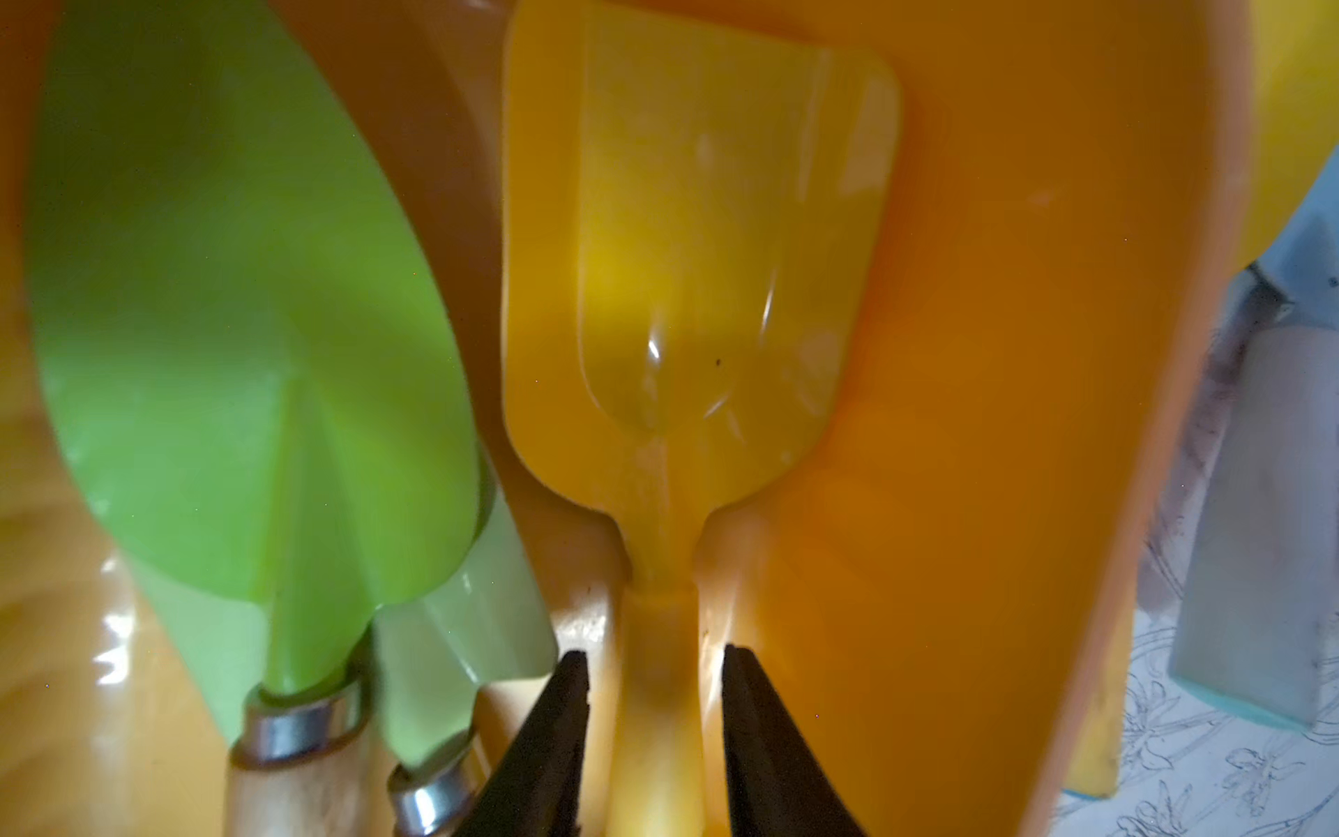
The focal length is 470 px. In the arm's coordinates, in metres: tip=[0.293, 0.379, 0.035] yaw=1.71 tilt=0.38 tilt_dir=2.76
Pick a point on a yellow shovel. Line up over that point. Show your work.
Yellow shovel: at (630, 126)
Where the gripper would land: (661, 677)
Offset right in the picture ~ -0.006 m
Offset up in the picture ~ 0.098 m
Picture right, in the arm's axes = (cos(yaw), sin(yaw)) = (cos(1.71), sin(1.71)) = (-0.139, 0.990)
Picture up, in the arm's axes = (-sin(yaw), cos(yaw)) = (-0.990, -0.139)
Move = offset right * picture right + offset up * picture up = -0.006 * (-0.139, 0.990) + 0.098 * (-0.990, -0.139) = (-0.096, -0.020) m
Target = tip + move = (0.293, 0.379) + (-0.096, -0.020) = (0.197, 0.359) m
Distance to move = sqrt((-0.096)**2 + (-0.020)**2) = 0.098 m
Already lined up (within 0.02 m)? 0.098 >= 0.02, so no
